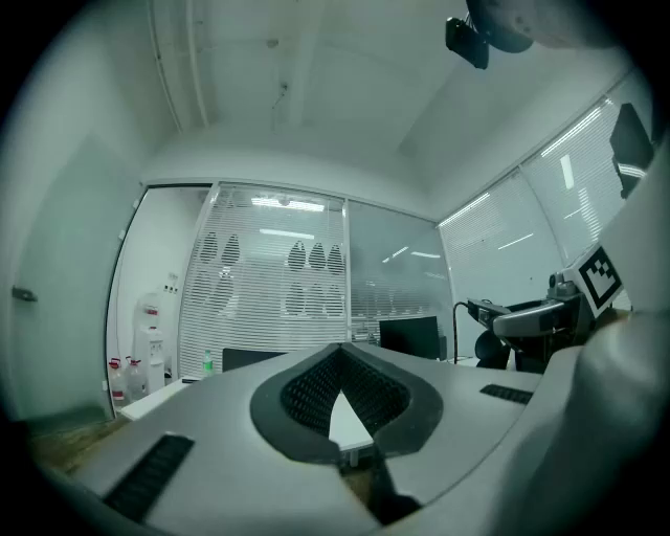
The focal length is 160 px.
Prompt: How far are the surface at (304, 298) and the surface at (246, 355) from each other?
Response: 54.6 cm.

Prompt: Depth reading at the surface at (392, 297)?
Response: 131.0 cm.

Prompt: Along the viewing direction, how far away is the surface at (245, 235)?
Response: 112.6 cm.

Prompt: Is the surface at (284, 166) nearer to the camera than the surface at (356, 358), or the other way round?
Response: The surface at (356, 358).

Prompt: What is the direct line distance between the surface at (245, 235) and the surface at (388, 258)?
Response: 124.0 cm.

Prompt: Work out whether the surface at (304, 298) or the surface at (246, 355) is the more distant one.
Response: The surface at (304, 298).

Prompt: Can you measure the surface at (392, 297) to the surface at (284, 166)?
Response: 158.1 cm.

